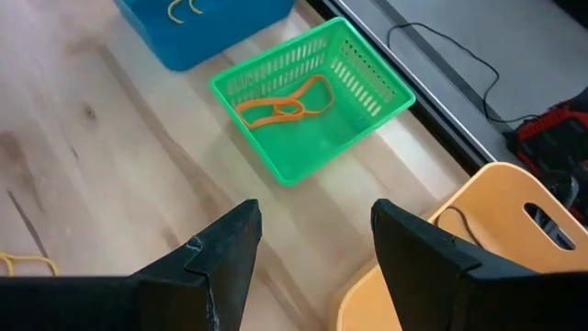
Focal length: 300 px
The small orange slotted plastic basket seen at (503, 188), left or right of the fingertips, and how much?
Answer:
right 16.7 cm
The blue basket seen at (186, 42) — left of the gripper or not?
Answer:
yes
Please find the distance between the green basket seen at (297, 145) and the gripper's fingertips.
Answer:
18.9 cm
Advance the TCP 9 cm along its approach direction: would it remain short of the blue basket seen at (186, 42)?
Answer:
yes
